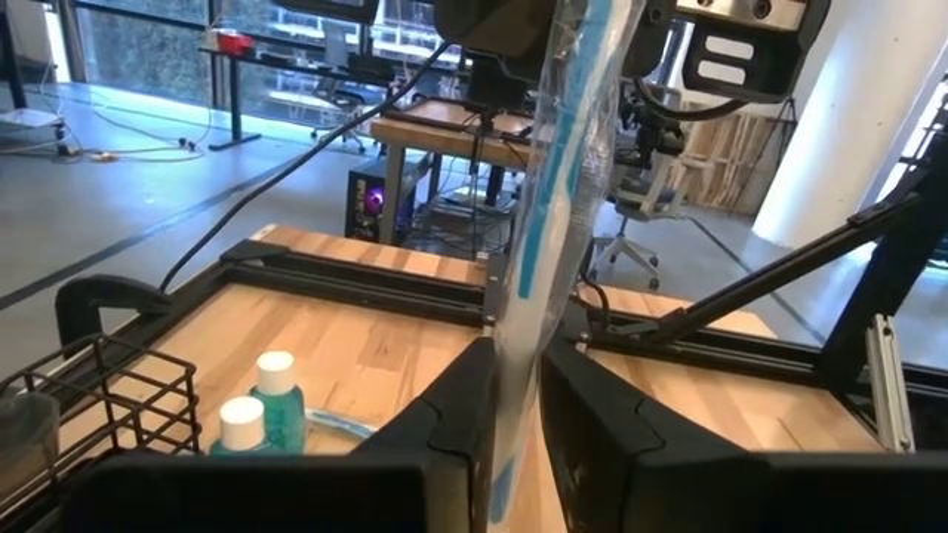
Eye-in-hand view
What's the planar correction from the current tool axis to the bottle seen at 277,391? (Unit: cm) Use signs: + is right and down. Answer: -13.8, 12.1
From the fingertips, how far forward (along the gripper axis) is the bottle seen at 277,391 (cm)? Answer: 16.4
